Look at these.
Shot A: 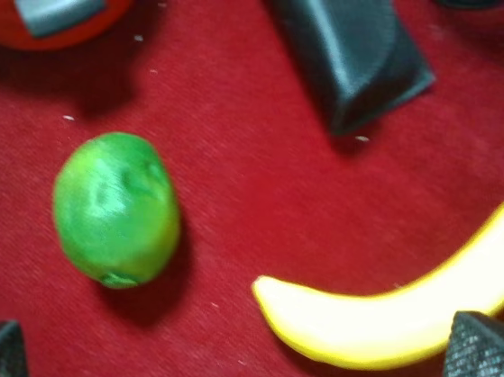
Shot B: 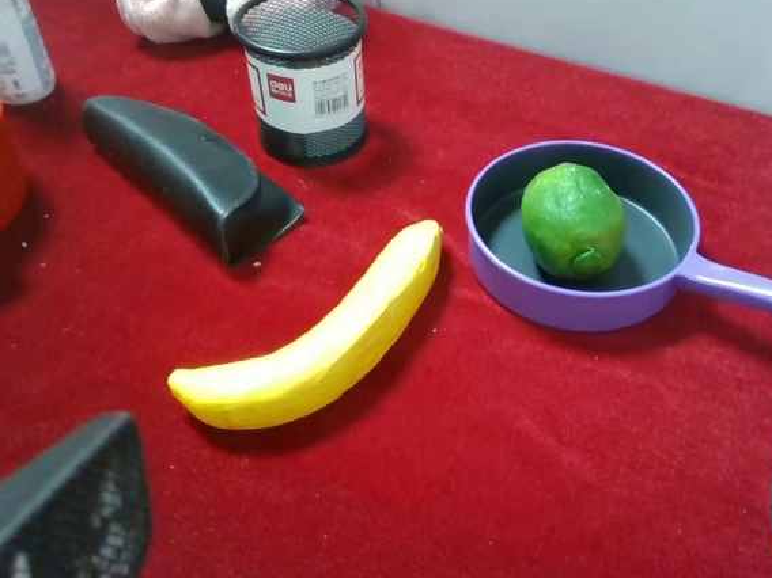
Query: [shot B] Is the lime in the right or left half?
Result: Right.
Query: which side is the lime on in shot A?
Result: Left.
